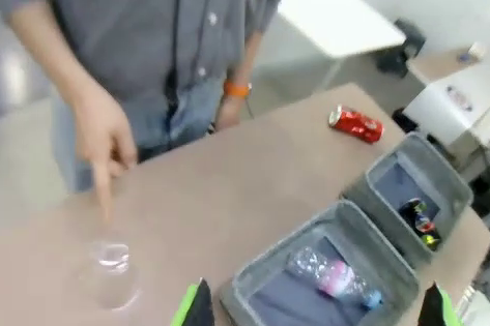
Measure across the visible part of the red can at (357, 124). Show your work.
Physical span: about 13.3 cm
Edges: (330, 113), (381, 134)
Span in the image = sqrt((381 - 330)^2 + (134 - 113)^2) = 55 px
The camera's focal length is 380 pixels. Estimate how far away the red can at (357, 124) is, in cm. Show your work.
Depth = focal length * physical span / span in the image = 380 * 13.3 / 55 = 91.9 cm
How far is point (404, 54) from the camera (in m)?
3.222
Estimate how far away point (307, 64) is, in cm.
247.1
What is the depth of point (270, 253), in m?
0.554
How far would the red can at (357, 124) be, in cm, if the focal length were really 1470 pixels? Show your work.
Depth = focal length * physical span / span in the image = 1470 * 13.3 / 55 = 355.5 cm
